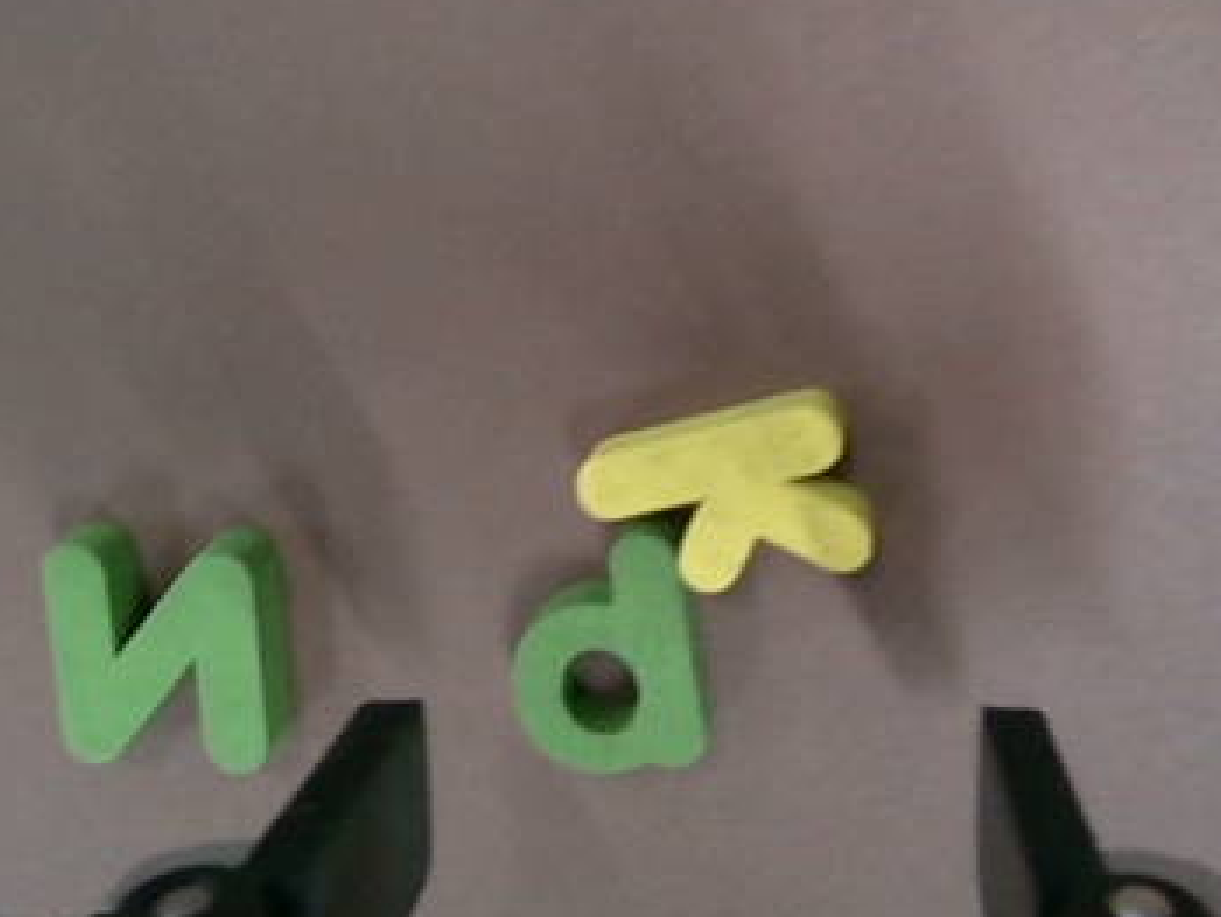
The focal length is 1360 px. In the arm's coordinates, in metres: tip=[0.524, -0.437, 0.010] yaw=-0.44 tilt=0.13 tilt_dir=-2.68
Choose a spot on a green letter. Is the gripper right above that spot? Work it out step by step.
Green letter: pixel (607, 666)
Going straight down, the gripper lands at: (716, 746)
Offset right in the picture ≈ -0.015 m
Offset up in the picture ≈ 0.011 m
Picture right, in the arm's axes = (cos(yaw), sin(yaw)) = (cos(-0.44), sin(-0.44)) = (0.905, -0.426)
Picture up, in the arm's axes = (-sin(yaw), cos(yaw)) = (0.426, 0.905)
Move = offset right × picture right + offset up × picture up = -0.015 × (0.905, -0.426) + 0.011 × (0.426, 0.905) = (-0.009, 0.016) m
Target = tip + move = (0.524, -0.437) + (-0.009, 0.016) = (0.515, -0.421) m
Length of the move = √((-0.009)² + 0.016²) = 0.018 m
Lined up (within 0.02 m)? 0.018 < 0.02, so yes
